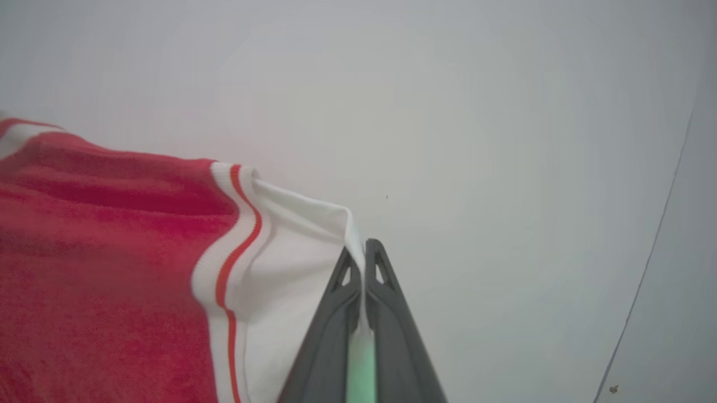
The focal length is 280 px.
The distance between the camera and the spot at pixel (397, 135) comes out to 0.193 meters.
From where the picture was taken, the spot at pixel (543, 181) is about 0.207 meters away.
In camera coordinates, the spot at pixel (556, 130) has a depth of 0.209 meters.
The spot at pixel (484, 82) has a depth from the camera of 0.201 meters.
The spot at pixel (511, 258) has a depth from the camera of 0.200 meters.
In camera coordinates, the spot at pixel (270, 96) has a depth of 0.184 meters.
